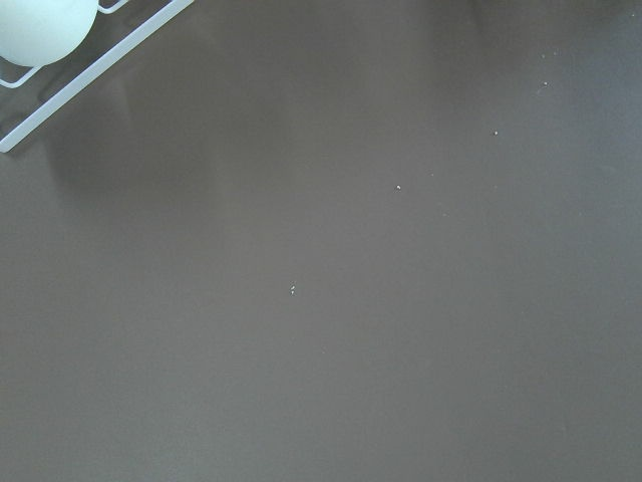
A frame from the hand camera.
Query: How far away does pixel [357, 225] sit from the point where this was shot?
Result: 13 inches
Query: distance camera pixel [497, 126]
Result: 13 inches
Query: What's the depth to pixel [169, 356]?
Result: 14 inches
